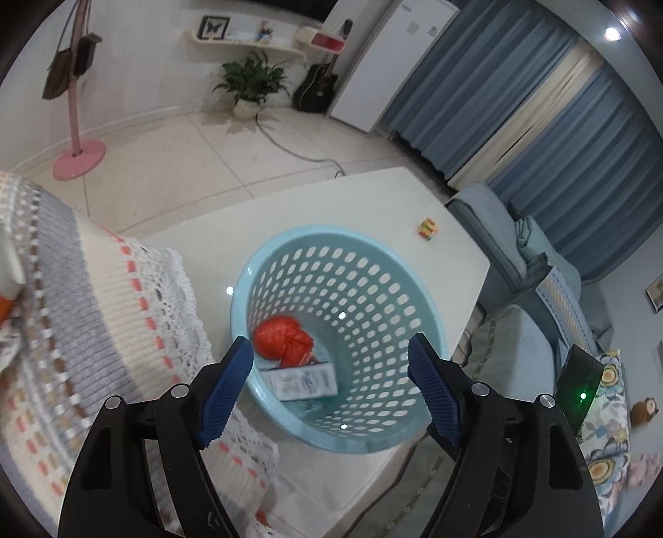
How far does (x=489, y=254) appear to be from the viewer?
126.9 cm

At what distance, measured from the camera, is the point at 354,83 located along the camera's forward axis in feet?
5.89

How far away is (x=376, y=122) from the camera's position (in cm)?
211.0

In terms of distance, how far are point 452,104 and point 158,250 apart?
2.59 metres

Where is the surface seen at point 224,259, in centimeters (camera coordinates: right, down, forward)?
(-22.4, -3.1, 50.0)

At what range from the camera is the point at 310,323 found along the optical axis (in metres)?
0.47

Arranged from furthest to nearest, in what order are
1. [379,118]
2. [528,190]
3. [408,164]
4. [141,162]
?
[408,164] → [379,118] → [528,190] → [141,162]

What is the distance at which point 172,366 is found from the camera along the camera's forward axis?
0.378 feet

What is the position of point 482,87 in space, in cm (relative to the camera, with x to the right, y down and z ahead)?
(134.8, -166.6, 150.3)

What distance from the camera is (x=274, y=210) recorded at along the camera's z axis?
63.6cm

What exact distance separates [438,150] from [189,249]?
2.42 m

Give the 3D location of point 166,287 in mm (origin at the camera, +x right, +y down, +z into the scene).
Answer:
(-102, 8, 133)

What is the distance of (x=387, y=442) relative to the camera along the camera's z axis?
199 millimetres

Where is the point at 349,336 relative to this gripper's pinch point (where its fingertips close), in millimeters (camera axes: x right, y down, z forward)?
(33, 80, 327)

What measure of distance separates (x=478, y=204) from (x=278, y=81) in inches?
60.49

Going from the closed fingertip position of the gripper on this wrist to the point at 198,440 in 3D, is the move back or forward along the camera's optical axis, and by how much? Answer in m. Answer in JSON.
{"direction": "back", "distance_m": 0.074}

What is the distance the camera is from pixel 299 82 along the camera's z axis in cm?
175.4

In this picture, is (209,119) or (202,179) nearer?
(202,179)

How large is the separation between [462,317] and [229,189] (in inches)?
45.82

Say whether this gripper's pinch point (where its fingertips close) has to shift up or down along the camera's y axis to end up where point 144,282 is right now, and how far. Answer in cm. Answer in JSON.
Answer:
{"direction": "up", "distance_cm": 3.0}

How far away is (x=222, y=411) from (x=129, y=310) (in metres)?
0.08

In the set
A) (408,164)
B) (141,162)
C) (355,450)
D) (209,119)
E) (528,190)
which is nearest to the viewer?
(355,450)

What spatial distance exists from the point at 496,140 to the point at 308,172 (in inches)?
67.80

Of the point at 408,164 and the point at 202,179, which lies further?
the point at 408,164

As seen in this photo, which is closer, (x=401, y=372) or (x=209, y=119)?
(x=401, y=372)

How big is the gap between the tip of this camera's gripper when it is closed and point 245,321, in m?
0.11

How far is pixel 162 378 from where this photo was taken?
0.339ft
